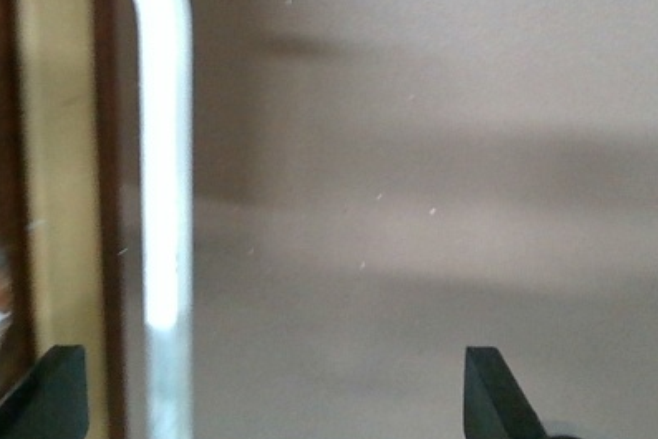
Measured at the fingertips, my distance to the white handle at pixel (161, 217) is 4.9 centimetres.
